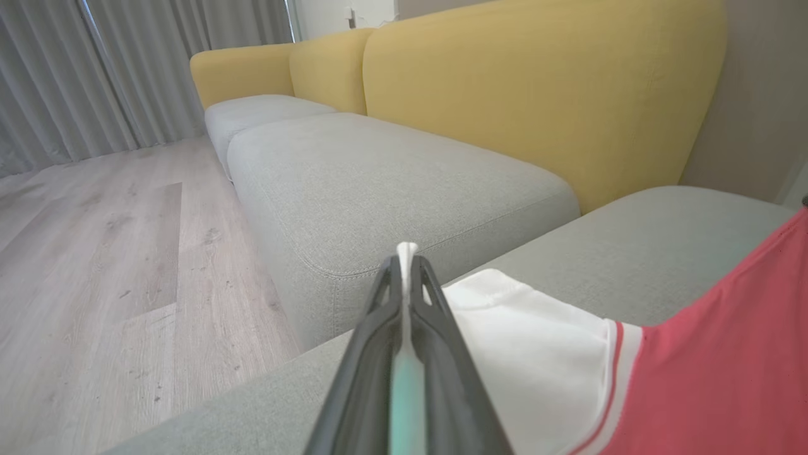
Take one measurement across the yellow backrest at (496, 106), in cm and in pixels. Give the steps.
Real size ≈ 110.5 cm
Edges: (367, 106), (707, 106)
Size in the image = 707 − 367 = 340 px
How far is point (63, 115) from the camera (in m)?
2.274
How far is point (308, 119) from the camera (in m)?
1.175
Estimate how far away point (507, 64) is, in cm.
70.0
